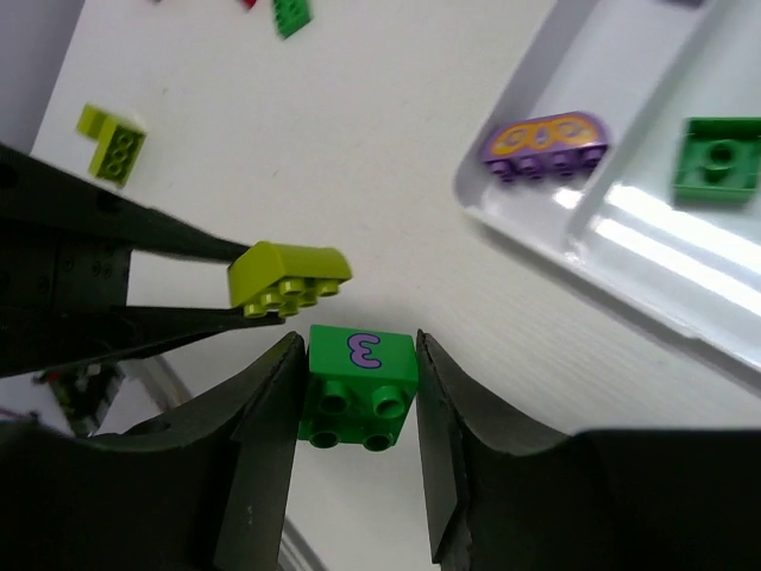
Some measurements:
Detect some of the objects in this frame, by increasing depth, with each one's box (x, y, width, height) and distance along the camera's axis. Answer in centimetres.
1. white divided tray: [455, 0, 306, 387]; 22.0 cm
2. purple toy block: [480, 112, 129, 70]; 22.6 cm

